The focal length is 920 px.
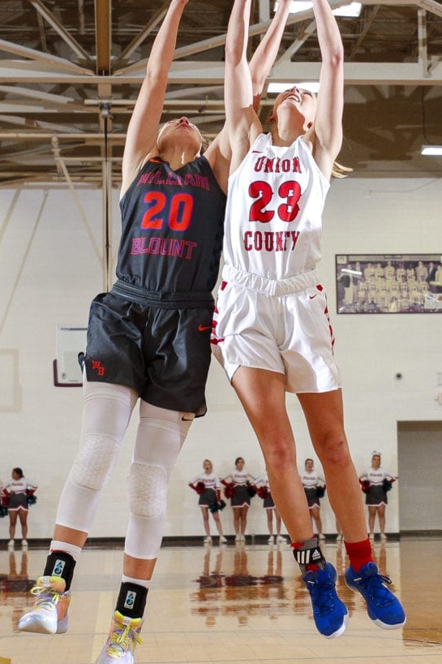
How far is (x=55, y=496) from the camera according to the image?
19.8 metres

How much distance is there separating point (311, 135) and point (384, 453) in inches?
655

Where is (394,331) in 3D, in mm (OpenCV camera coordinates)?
(3967, -10, 21057)

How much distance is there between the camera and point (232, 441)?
67.2ft

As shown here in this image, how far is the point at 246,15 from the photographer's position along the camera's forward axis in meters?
4.58

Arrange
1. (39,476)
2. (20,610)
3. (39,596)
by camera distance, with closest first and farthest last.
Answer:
(39,596)
(20,610)
(39,476)

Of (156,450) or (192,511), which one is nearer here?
(156,450)

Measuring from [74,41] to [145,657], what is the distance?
35.1 ft

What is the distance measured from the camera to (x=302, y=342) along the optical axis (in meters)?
4.44

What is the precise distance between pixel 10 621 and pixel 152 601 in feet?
6.40

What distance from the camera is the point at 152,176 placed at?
15.6ft

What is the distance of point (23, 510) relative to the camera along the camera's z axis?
19.4 m

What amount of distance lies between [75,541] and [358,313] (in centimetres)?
1725

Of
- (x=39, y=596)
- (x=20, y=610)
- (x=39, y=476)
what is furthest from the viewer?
(x=39, y=476)

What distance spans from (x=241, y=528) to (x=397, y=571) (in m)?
6.69

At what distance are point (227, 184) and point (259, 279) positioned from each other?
66cm

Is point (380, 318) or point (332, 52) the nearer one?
point (332, 52)

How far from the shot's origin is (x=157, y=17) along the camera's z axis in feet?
49.8

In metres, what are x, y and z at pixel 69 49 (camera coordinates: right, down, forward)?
(-3.23, -6.02, 19.48)

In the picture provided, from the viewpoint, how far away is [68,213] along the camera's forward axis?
20.8 metres

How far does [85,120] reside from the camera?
66.6 feet

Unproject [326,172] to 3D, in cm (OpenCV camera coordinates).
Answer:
(54, -82, 473)

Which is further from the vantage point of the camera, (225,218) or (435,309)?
(435,309)
